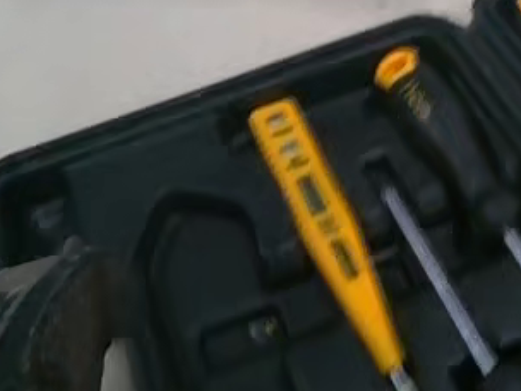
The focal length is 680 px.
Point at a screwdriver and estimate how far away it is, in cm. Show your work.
Pixel: (328, 225)
Edge pixels: (320, 273), (367, 251)
Apparent span = √((367 − 320)² + (273 − 251)²) = 52 px
Actual span ≈ 1.6 cm
Distance = focal length × actual span / apparent span = 680 × 1.6 / 52 = 20.9 cm
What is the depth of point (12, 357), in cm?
6.4
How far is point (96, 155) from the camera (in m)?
0.245
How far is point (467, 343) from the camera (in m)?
0.201
